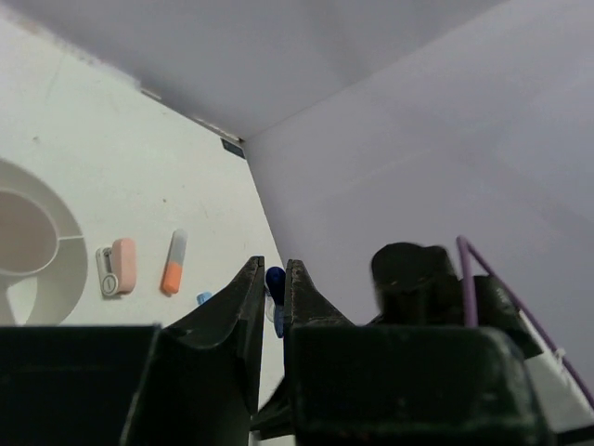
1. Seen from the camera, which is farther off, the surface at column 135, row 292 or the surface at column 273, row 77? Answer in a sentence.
The surface at column 273, row 77 is further.
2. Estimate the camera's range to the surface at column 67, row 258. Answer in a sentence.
I'd estimate 311 mm.
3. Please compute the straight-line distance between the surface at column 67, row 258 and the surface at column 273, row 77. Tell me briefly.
Close to 647 mm.
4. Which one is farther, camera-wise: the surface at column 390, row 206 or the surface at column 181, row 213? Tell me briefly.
Farther: the surface at column 390, row 206
